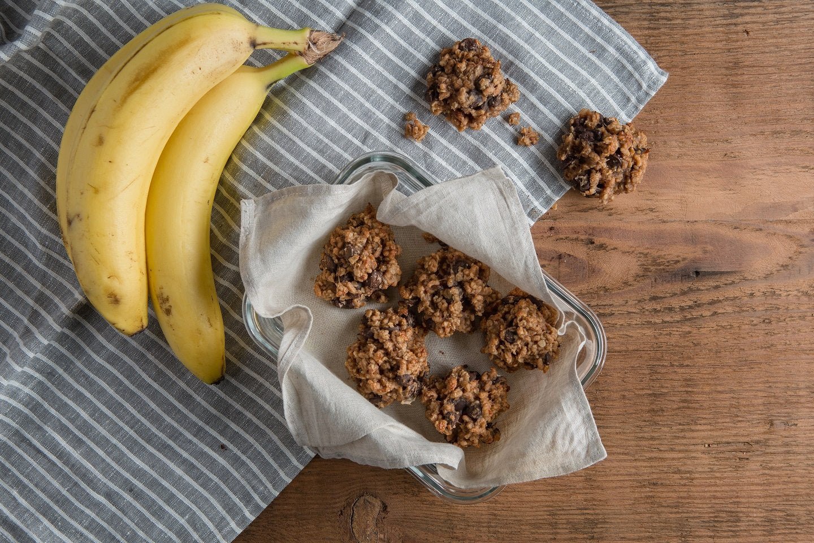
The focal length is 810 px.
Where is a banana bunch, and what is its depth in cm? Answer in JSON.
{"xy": [164, 169], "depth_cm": 41.7}
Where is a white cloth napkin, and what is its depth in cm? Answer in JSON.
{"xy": [328, 331], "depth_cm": 43.0}
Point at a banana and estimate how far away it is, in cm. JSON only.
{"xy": [194, 213], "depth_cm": 42.0}
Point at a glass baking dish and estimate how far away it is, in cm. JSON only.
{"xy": [558, 291], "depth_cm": 41.9}
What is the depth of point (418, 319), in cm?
42.6
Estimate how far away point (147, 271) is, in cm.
42.1
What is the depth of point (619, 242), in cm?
45.6
